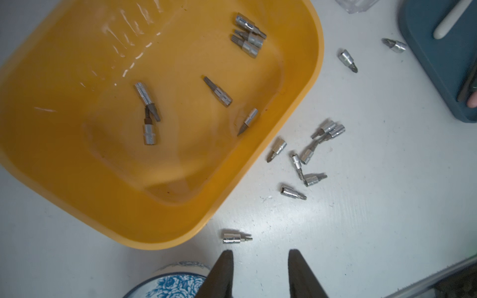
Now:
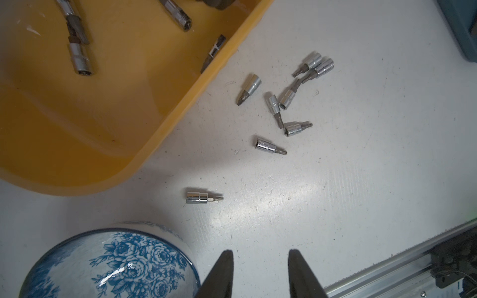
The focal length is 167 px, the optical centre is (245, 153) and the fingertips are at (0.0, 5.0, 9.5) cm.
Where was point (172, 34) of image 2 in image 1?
[218, 110]
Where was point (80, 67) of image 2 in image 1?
[148, 141]
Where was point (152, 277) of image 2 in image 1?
out of view
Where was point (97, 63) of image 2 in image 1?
[160, 136]
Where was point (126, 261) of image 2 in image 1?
[171, 293]
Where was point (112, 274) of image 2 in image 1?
out of view
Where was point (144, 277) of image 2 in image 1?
out of view
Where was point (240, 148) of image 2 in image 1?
[267, 195]
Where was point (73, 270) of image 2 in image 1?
out of view
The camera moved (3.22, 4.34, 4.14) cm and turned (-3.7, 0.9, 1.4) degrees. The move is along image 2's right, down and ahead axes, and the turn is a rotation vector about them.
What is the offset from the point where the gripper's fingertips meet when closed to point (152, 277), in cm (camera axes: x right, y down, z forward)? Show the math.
Same point in image 1: out of view, so can't triangulate
Depth ≈ 17.0 cm
Right of the camera ≈ -9.5 cm
Down from the camera ≈ 11.8 cm
From the fingertips = (right, down, depth) − fingertips = (-9.5, 11.8, 17.0) − (0.0, 5.0, 9.5) = (-9.5, 6.8, 7.5) cm
Would the fingertips close on that exact spot? no
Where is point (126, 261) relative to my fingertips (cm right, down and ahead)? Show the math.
Same point in image 1: (171, 293)
Lens distortion: small
Without the rotation = (171, 293) rotated by (3.7, -0.9, -1.4) degrees = (175, 278)
Disparity in x = 175 − 126 = 49 px
Pixels from centre = 175 − 245 = -70 px
Depth = (focal length × move right − pixels from centre × move ahead) ÷ disparity = (167 × 3.22 − (-70) × 4.14) ÷ 49 = (537.74 − (-289.8)) ÷ 49 = 827.54 ÷ 49 = 16.9 cm
Right of the camera ≈ -12.1 cm
Down from the camera ≈ 10.2 cm
From the fingertips = (right, down, depth) − fingertips = (-12.1, 10.2, 16.9) − (0.0, 5.0, 9.5) = (-12.1, 5.2, 7.4) cm
Would the fingertips close on that exact spot? no
